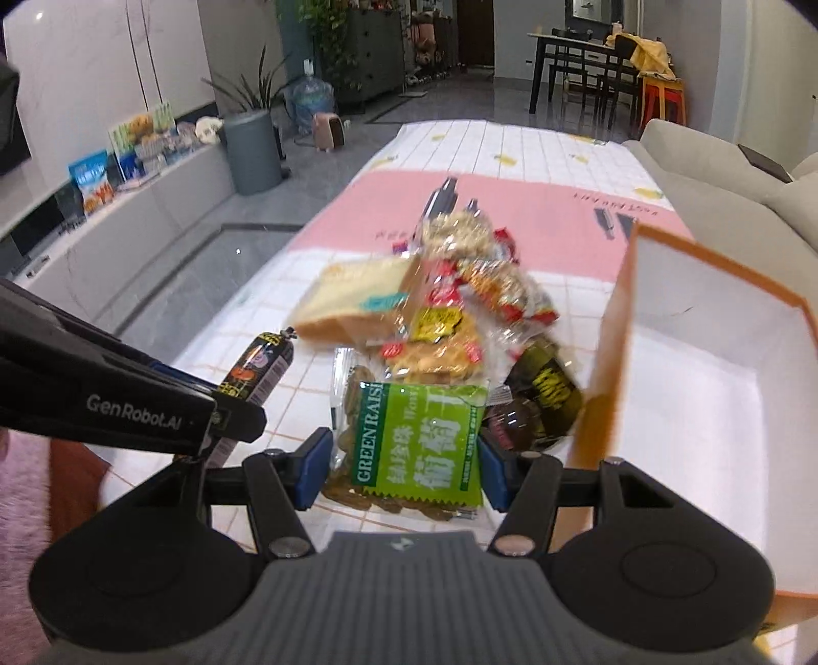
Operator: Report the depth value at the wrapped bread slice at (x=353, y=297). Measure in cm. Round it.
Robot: 34
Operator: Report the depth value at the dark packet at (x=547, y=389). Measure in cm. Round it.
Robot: 26
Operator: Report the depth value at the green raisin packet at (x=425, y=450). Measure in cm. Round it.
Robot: 12
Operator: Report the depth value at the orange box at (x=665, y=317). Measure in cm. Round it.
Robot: 33
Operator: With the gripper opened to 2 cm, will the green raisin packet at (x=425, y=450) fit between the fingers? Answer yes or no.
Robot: no
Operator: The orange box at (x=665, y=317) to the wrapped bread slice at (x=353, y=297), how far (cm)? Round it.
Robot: 31
